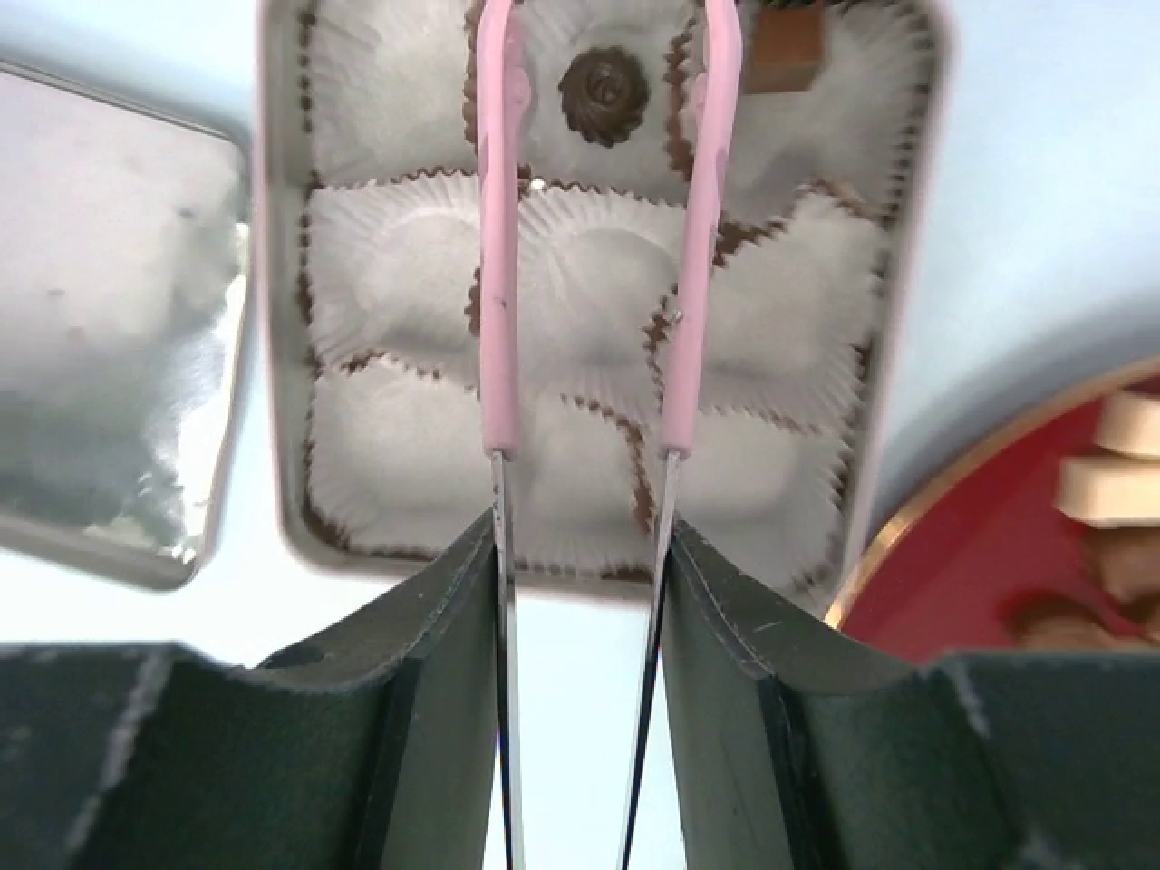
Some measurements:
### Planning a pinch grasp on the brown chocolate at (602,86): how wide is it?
2.7 centimetres

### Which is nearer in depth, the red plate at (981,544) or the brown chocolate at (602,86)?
the brown chocolate

